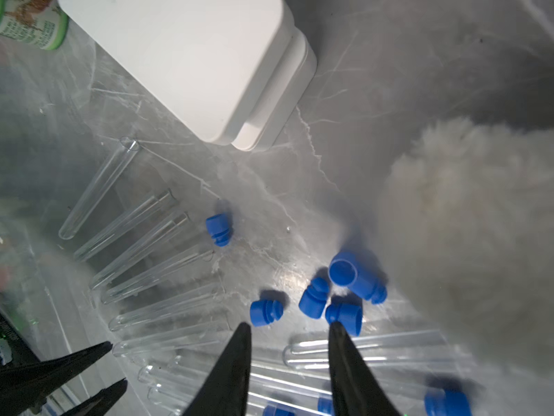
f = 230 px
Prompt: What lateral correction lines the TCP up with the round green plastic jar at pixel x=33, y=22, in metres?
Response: Looks like 0.219 m left.

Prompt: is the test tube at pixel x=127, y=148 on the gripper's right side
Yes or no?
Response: No

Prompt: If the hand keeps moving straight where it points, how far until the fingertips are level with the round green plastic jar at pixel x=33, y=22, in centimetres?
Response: About 18.2 cm.

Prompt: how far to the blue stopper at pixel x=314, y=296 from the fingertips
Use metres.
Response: 0.053 m from the fingertips.

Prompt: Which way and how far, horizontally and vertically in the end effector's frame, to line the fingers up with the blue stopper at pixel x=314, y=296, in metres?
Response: The gripper should go 0.019 m right and 0.025 m down.

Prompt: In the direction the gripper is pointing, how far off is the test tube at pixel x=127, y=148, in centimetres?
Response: Close to 14.3 cm.

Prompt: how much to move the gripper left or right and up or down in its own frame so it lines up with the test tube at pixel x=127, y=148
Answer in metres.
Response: The alignment correction needed for the test tube at pixel x=127, y=148 in the gripper's own frame is 0.141 m left and 0.036 m up.

